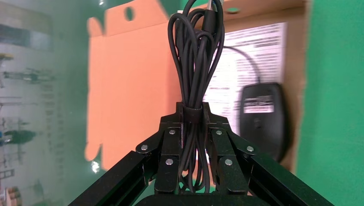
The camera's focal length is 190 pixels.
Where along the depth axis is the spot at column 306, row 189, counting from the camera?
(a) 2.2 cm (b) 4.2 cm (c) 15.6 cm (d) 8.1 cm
(d) 8.1 cm
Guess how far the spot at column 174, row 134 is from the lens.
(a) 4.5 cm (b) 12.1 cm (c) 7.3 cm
(b) 12.1 cm
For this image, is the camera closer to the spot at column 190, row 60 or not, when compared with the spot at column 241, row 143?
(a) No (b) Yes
(a) No
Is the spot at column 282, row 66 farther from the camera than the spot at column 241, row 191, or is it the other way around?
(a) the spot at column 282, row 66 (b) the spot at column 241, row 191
(a) the spot at column 282, row 66
